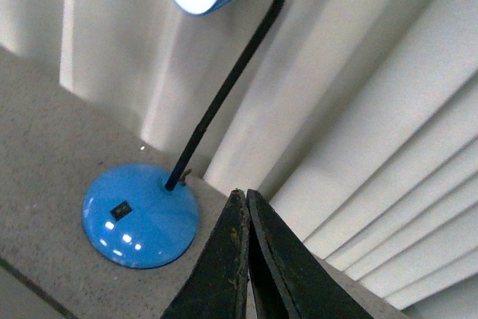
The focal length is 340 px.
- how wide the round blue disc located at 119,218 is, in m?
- Approximately 0.139 m.
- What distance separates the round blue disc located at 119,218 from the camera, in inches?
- Approximately 14.5 in.
